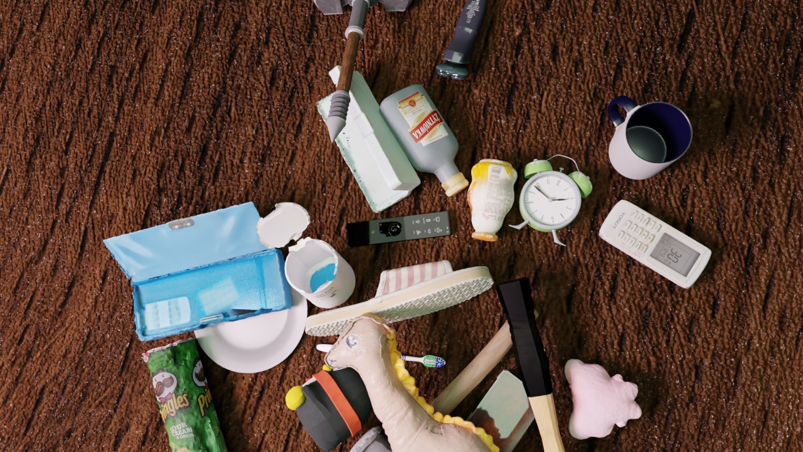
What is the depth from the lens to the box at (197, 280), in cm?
82.7
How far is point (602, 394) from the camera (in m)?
0.72
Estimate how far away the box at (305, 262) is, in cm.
77.4
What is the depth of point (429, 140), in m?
0.79
